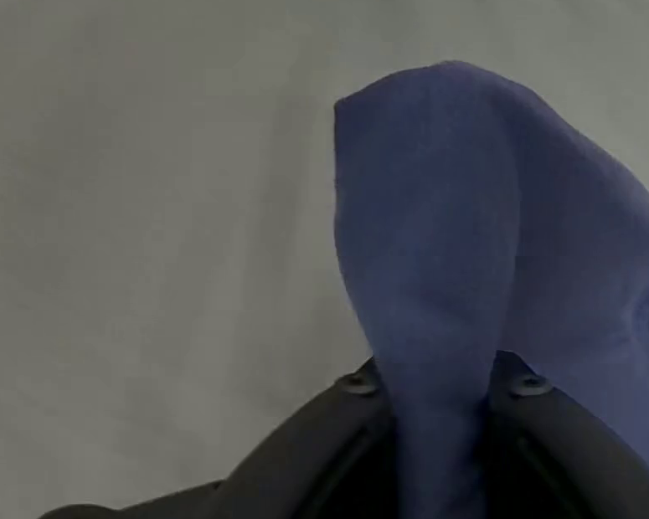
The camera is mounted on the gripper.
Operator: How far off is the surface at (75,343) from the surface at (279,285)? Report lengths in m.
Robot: Approx. 0.092 m.
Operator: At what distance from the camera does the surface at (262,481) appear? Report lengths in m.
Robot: Approx. 0.073 m.
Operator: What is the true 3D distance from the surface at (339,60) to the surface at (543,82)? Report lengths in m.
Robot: Approx. 0.116 m.
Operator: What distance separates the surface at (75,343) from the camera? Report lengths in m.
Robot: Approx. 0.189 m.
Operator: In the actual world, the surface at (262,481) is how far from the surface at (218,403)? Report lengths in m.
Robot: Approx. 0.120 m.
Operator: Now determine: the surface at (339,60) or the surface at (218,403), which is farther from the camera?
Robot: The surface at (339,60).
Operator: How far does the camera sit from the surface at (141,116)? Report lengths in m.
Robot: Approx. 0.215 m.
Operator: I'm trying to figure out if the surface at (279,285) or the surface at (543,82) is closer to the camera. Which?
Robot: The surface at (279,285).
